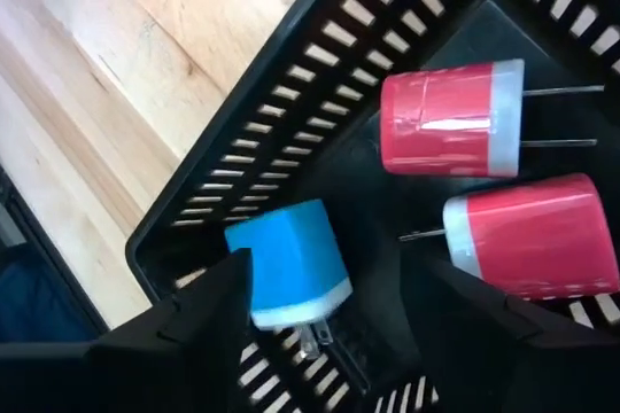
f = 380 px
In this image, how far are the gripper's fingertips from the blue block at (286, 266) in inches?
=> 1
